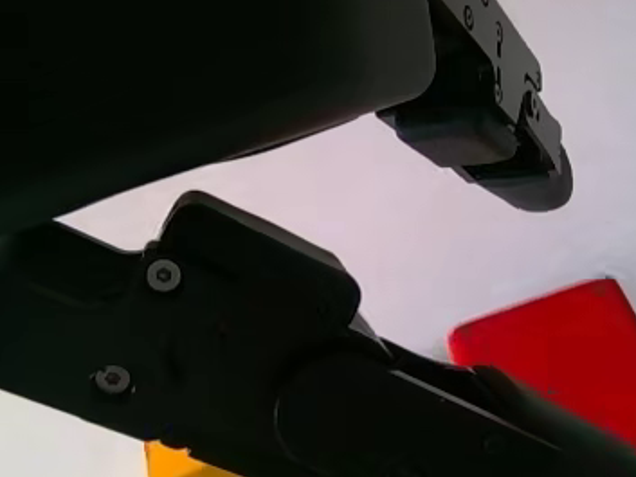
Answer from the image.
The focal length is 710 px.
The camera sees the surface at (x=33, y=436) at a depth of 0.306 m.
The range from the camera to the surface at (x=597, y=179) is 0.279 m.
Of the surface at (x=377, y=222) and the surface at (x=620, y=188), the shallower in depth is the surface at (x=620, y=188).
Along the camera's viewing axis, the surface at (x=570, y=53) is 0.345 m out.
